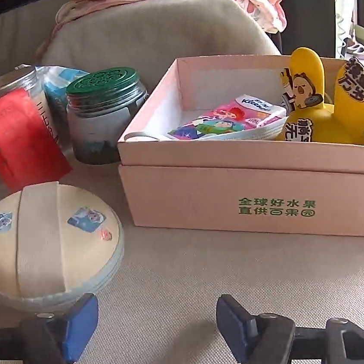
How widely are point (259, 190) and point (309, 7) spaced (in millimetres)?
894

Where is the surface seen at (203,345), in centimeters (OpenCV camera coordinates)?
(1.2, 8.2, 14.8)

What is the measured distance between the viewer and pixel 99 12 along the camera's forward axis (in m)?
0.388

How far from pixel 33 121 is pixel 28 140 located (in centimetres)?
2.0

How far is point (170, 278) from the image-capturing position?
0.186 metres

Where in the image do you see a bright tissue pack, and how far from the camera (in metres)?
(232, 118), 0.289 metres

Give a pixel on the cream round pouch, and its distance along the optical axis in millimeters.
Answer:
[47, 244], 153 millimeters

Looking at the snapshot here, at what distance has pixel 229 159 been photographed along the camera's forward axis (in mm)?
180

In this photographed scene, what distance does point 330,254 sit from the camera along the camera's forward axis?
18.4 cm

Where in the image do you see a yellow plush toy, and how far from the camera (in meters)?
(330,115), 0.230 meters

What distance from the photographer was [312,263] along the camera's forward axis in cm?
18.1

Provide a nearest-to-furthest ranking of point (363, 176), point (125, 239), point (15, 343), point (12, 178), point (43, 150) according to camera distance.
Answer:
point (15, 343), point (363, 176), point (125, 239), point (12, 178), point (43, 150)

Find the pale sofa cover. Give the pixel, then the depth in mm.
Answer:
(238, 279), 179 mm

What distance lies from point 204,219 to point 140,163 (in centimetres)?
5.5

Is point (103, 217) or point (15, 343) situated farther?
point (103, 217)

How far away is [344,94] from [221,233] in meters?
0.135

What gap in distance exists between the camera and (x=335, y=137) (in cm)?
22.0

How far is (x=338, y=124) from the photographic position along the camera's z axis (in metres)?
0.223

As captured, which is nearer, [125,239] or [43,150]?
[125,239]

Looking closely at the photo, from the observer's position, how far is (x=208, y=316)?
16.2cm

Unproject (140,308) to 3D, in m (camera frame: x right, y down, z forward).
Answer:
(-0.023, 0.071, 0.171)

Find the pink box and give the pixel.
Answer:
(274, 202)
